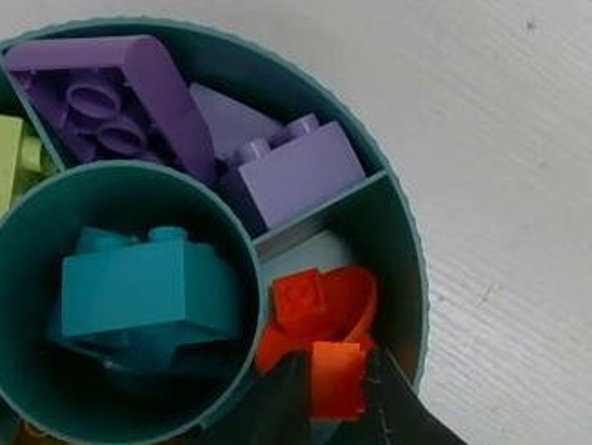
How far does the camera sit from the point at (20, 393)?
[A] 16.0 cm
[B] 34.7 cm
A

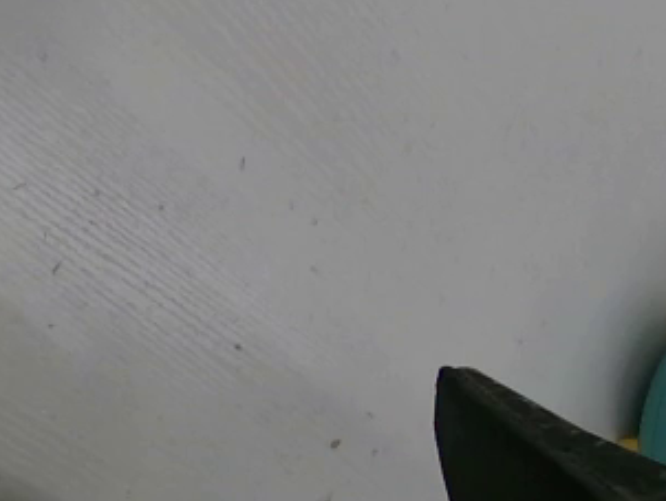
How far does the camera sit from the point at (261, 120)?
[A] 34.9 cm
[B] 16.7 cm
A

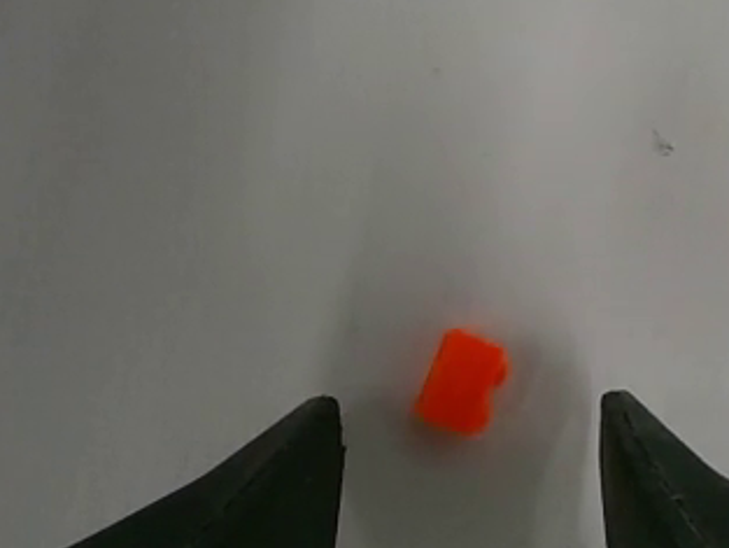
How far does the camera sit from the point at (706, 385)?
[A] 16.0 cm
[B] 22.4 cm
A

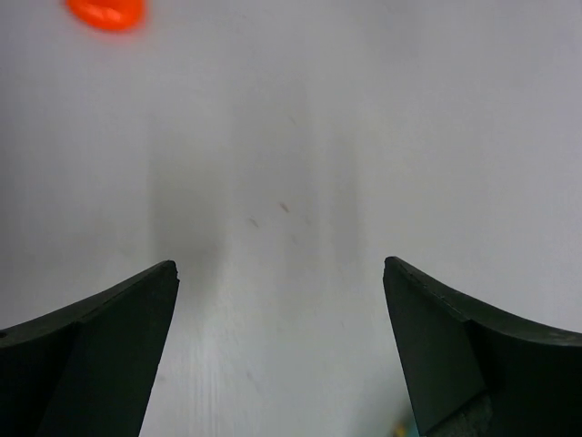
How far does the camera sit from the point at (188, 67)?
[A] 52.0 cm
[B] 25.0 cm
B

